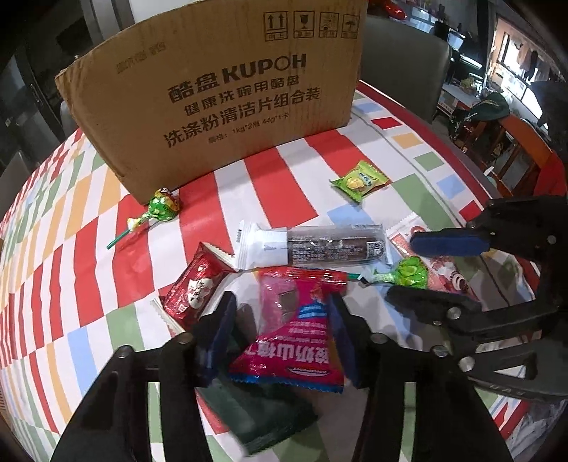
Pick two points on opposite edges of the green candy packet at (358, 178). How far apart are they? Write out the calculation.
Physical size ≈ 2.4 cm
Endpoints: (351, 168), (369, 193)
Size in the image = √((369 − 351)² + (193 − 168)²) = 31 px
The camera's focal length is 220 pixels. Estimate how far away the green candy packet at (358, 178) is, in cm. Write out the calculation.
Distance from the camera = focal length × physical size ÷ size in the image = 220 × 2.4 ÷ 31 = 17.0 cm
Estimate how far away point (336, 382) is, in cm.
8.2
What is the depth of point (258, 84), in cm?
12.8
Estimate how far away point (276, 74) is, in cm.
12.5
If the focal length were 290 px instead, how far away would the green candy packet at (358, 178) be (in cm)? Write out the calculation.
Distance from the camera = focal length × physical size ÷ size in the image = 290 × 2.4 ÷ 31 = 22.5 cm
